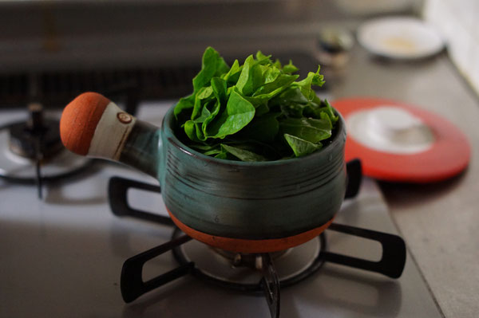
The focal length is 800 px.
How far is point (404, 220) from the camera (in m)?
0.904
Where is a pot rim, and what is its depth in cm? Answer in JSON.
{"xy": [249, 163], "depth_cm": 67.4}
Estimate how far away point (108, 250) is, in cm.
82.2
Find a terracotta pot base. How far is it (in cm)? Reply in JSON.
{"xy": [250, 244], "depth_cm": 71.4}
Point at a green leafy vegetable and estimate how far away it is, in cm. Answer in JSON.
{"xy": [254, 111], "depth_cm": 68.4}
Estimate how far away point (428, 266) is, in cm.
83.2
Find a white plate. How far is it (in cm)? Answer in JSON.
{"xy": [400, 37], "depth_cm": 135.8}
